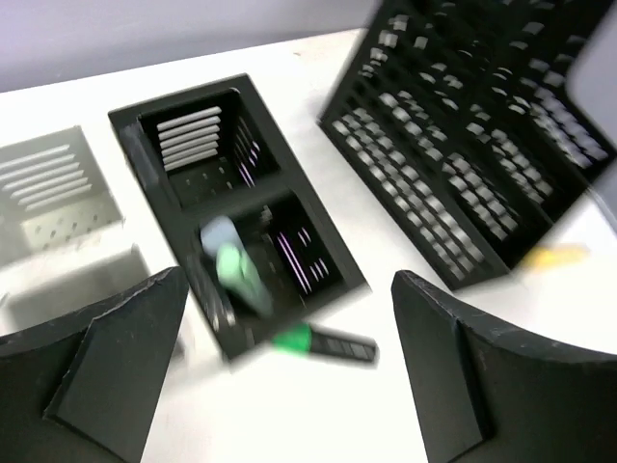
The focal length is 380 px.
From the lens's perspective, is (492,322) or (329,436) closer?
(492,322)

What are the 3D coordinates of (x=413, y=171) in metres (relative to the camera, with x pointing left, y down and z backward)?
(-0.111, -0.063, -0.375)

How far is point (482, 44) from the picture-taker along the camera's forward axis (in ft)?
0.841

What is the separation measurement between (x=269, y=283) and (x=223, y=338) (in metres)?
0.128

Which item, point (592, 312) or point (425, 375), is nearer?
point (425, 375)

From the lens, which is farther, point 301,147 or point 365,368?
point 301,147

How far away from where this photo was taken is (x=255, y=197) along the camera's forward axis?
0.262m

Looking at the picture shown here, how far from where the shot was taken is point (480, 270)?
37.5cm

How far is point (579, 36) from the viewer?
0.394m

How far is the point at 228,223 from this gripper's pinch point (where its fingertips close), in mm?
112

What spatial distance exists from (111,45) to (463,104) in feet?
1.161

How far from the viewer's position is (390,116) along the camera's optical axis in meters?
0.358

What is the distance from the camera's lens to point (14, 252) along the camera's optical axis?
27.9 cm

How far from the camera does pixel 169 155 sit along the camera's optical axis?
1.075 feet

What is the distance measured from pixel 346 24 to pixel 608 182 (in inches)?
17.90

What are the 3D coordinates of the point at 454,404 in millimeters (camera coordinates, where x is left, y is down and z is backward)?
(-37, 40, -89)

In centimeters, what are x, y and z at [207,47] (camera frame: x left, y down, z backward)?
(11.3, -22.6, -45.4)

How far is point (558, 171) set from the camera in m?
0.432

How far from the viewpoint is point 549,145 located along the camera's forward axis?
0.436 meters

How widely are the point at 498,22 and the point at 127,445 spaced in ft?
0.968

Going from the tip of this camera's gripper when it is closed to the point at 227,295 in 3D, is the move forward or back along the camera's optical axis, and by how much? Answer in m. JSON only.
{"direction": "forward", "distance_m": 0.088}

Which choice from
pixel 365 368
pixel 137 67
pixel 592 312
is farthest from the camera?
pixel 592 312

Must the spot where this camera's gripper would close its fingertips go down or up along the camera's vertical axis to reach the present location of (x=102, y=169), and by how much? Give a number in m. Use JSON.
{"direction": "up", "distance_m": 0.059}

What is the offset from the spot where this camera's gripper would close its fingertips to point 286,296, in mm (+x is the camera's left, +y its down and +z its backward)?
(8, 40, -205)

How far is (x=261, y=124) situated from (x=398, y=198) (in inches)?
7.68

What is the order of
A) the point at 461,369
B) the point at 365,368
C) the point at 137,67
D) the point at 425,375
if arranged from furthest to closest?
1. the point at 137,67
2. the point at 365,368
3. the point at 425,375
4. the point at 461,369

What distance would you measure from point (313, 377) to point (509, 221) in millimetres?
267
